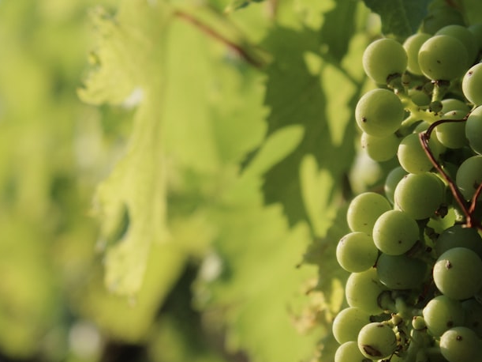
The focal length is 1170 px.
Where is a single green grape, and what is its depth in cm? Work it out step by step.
Position in the image: (458, 273)
Edges: (450, 297), (468, 249)
Size in the image = sqrt((468 - 450)^2 + (297 - 249)^2) = 51 px
Physical size ≈ 1.2 cm
Depth = focal length * physical size / size in the image = 1170 * 1.2 / 51 = 27.5 cm
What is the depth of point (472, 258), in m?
0.275
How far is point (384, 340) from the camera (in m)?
0.285
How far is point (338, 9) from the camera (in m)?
0.390
